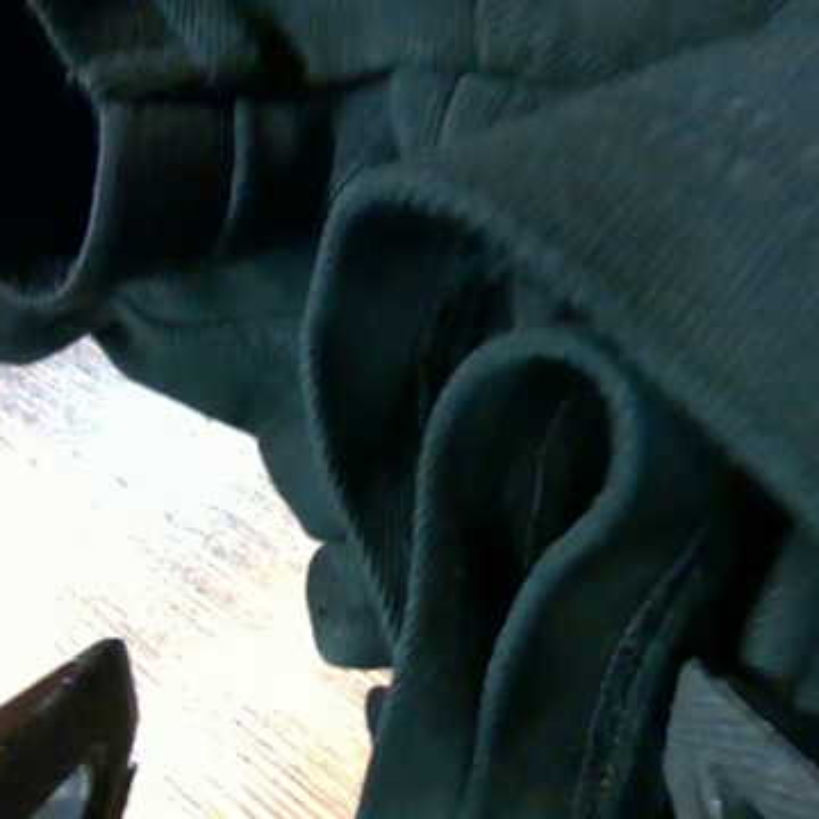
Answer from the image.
Please report the distance between the fingertips and the black cloth at x=642, y=283. In cm, please. About 6.4cm from the black cloth at x=642, y=283.
